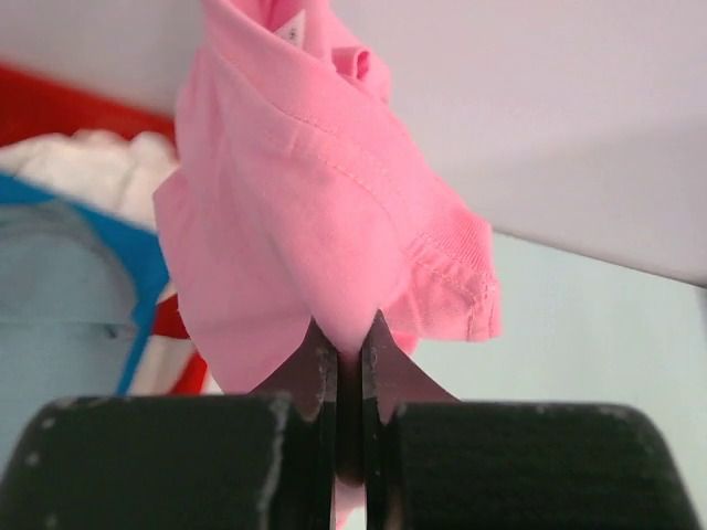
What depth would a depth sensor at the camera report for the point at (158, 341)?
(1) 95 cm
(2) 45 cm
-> 2
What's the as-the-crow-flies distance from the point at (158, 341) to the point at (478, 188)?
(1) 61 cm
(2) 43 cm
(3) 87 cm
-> 2
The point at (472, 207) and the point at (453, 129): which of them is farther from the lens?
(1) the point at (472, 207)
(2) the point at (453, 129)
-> 1
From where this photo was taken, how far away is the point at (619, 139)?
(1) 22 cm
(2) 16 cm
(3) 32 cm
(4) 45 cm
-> 4
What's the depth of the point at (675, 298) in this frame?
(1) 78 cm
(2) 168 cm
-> 1
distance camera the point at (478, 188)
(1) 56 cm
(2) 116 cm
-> 1
